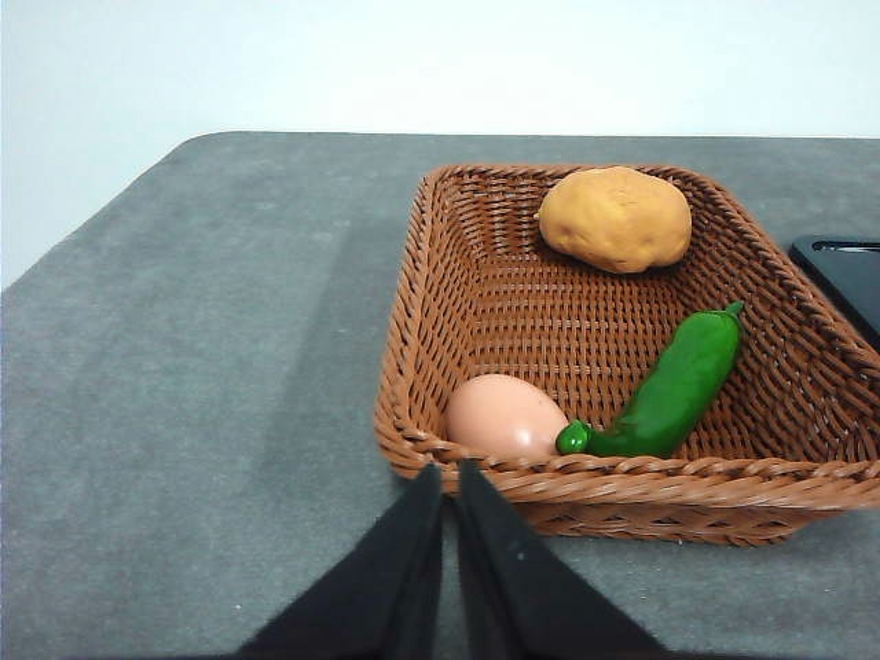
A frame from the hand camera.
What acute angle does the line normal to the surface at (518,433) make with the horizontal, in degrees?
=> 73
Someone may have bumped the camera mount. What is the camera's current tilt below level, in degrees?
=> 34
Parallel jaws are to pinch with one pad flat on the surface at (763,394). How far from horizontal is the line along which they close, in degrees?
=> 22
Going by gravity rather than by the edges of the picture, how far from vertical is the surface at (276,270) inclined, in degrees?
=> 90
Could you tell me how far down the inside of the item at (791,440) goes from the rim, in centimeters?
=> 5
